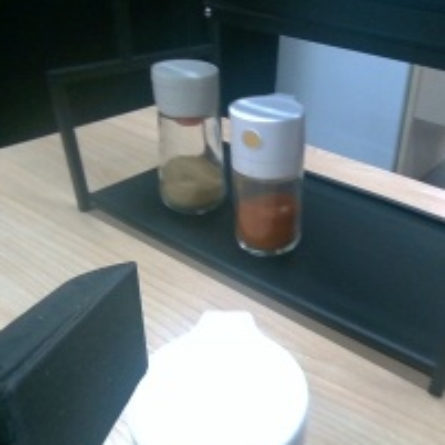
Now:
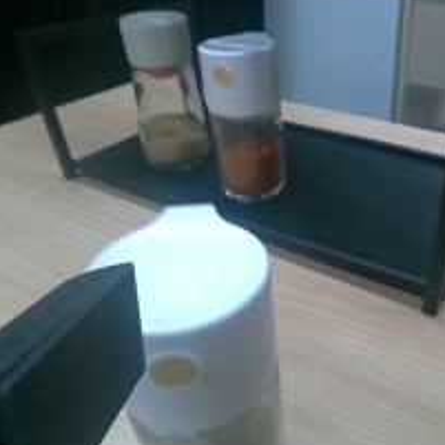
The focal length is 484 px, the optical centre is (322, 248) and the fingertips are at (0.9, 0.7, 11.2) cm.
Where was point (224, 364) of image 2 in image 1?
out of view
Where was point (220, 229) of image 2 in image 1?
[257, 344]
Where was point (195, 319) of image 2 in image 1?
out of view
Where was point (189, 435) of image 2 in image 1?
out of view
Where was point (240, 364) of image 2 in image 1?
out of view
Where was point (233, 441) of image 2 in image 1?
out of view
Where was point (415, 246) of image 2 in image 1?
[427, 325]
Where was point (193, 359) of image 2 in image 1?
out of view
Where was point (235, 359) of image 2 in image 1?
out of view
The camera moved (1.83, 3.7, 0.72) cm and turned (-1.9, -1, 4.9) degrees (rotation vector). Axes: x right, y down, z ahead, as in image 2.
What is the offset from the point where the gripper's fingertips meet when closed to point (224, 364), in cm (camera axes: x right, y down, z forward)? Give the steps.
In image 1: out of view, so can't triangulate
Estimated depth ≈ 13.7 cm
Right of the camera = (x - centre x) × depth / focal length = (224 - 322) × 13.7 / 484 = -2.8 cm
Down from the camera = (y - centre y) × depth / focal length = (364 - 248) × 13.7 / 484 = 3.3 cm
From the fingertips = (right, down, depth) - fingertips = (-2.8, 3.3, 13.7) - (0.9, 0.7, 11.2) = (-3.7, 2.6, 2.5) cm
Between the fingers? no
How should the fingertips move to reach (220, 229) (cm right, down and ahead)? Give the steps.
In image 1: (257, 344)
Lens distortion: small
Without the rotation = (257, 344) rotated by (1.9, 1, -4.9) degrees = (274, 332)
Parallax in y = 332 - 229 = 103 px
Pixels from centre = 332 - 248 = 84 px
Depth = (focal length × move down - pixels from centre × move ahead) / parallax = (484 × 3.7 - 84 × 0.72) / 103 = (1790.8 - 60.48) / 103 = 1730.32 / 103 = 16.8 cm
Right of the camera = (x - centre x) × depth / focal length = (220 - 322) × 16.8 / 484 = -3.5 cm
Down from the camera = (y - centre y) × depth / focal length = (229 - 248) × 16.8 / 484 = -0.7 cm
From the fingertips = (right, down, depth) - fingertips = (-3.5, -0.7, 16.8) - (0.9, 0.7, 11.2) = (-4.4, -1.4, 5.6) cm
Between the fingers? no
